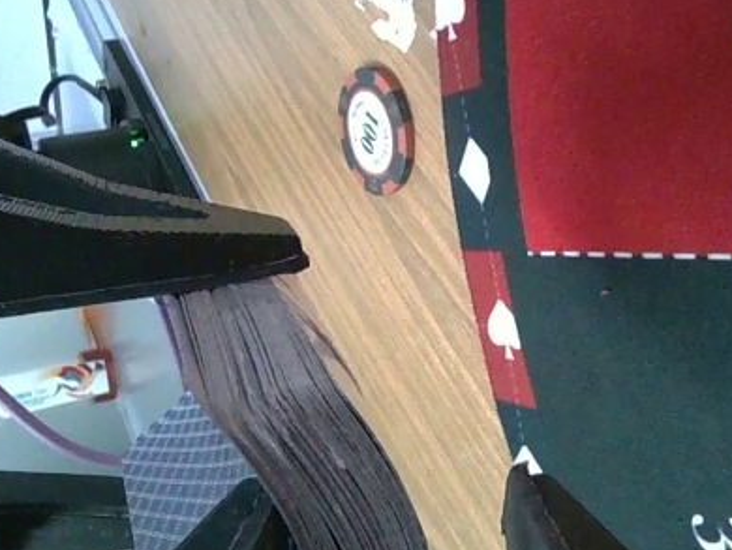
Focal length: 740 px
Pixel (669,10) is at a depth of 12.8 cm.
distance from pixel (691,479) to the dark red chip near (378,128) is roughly 13.1 cm
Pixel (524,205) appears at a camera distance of 17.5 cm.
